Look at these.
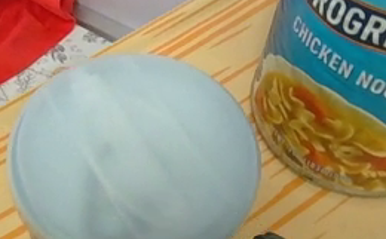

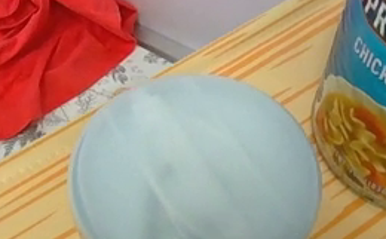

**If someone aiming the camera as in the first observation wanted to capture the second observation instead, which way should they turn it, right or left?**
left

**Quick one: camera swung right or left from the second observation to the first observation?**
right

